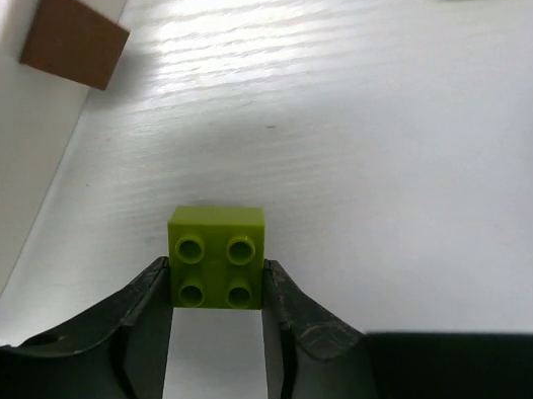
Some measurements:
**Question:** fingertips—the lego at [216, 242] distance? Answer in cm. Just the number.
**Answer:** 2.1

